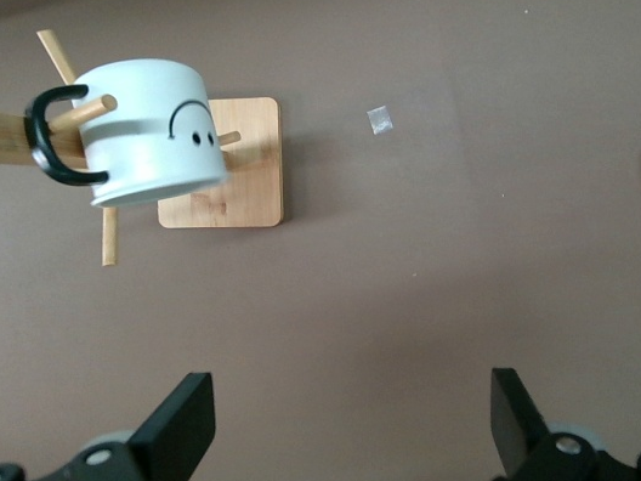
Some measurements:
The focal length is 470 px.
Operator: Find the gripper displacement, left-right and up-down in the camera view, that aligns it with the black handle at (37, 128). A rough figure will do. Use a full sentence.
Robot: You point straight at the black handle at (37, 128) after moving 20 cm left and 10 cm up.
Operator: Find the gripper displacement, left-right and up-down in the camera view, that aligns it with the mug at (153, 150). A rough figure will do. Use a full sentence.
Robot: You point straight at the mug at (153, 150) after moving 15 cm left and 8 cm up.
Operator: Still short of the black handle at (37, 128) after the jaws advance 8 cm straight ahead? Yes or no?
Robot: Yes
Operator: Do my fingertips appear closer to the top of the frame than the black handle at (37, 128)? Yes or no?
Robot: No.
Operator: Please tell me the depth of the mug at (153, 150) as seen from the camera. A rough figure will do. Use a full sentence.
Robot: The camera sees the mug at (153, 150) at a depth of 31 cm.
